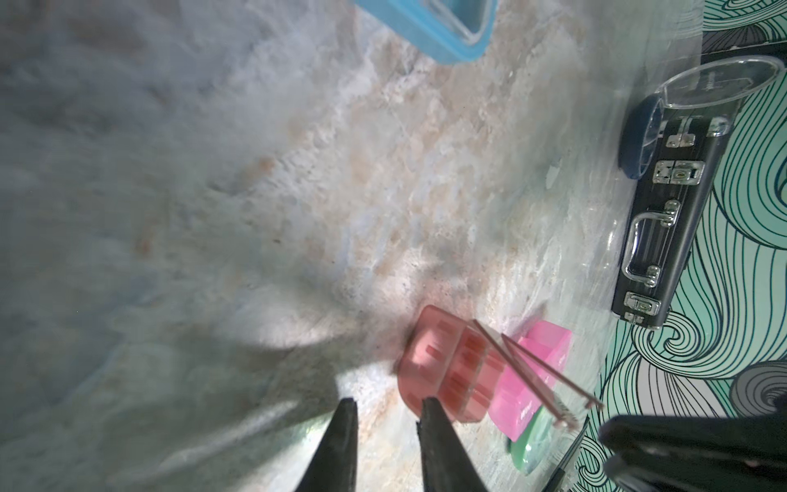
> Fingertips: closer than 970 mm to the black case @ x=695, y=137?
yes
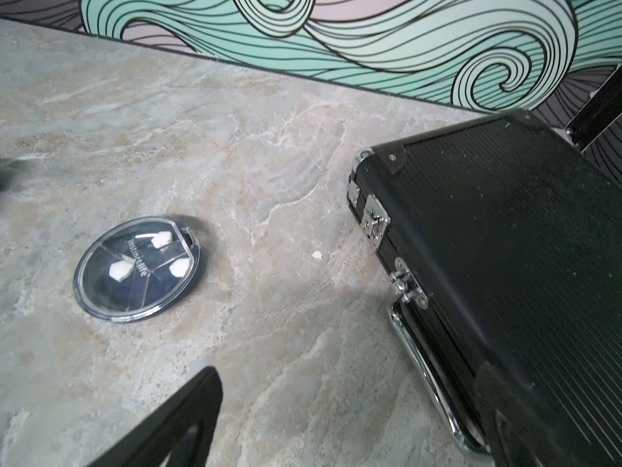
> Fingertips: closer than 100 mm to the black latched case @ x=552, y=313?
no
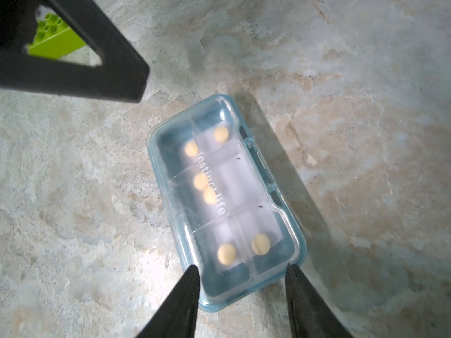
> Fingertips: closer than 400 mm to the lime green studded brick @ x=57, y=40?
yes
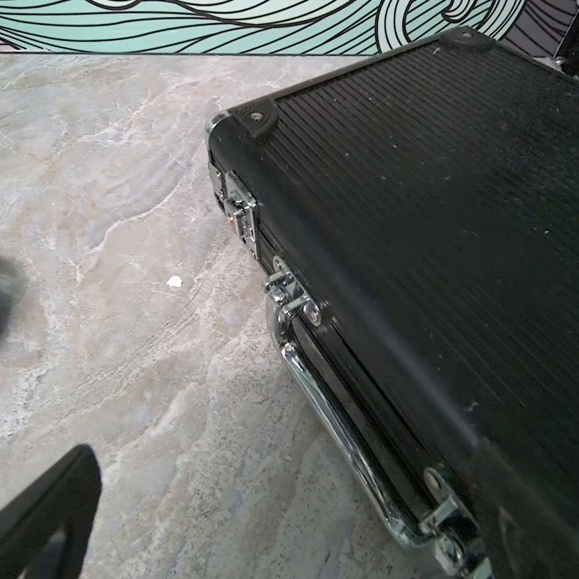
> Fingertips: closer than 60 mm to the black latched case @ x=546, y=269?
no
